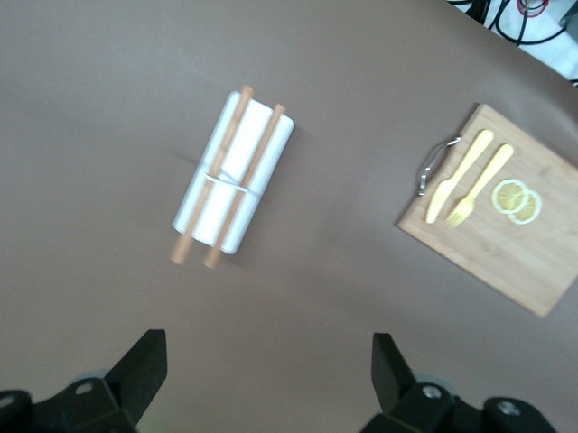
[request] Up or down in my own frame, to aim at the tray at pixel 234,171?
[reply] up
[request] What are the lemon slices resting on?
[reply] The lemon slices are on a wooden cutting board.
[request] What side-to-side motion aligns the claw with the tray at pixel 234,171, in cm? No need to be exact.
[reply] left: 8
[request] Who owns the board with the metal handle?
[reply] The photo can't show who owns the board.
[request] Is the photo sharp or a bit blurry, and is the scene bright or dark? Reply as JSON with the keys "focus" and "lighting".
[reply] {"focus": "a bit blurry", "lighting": "bright"}
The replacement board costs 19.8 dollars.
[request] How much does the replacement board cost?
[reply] 19.8 dollars
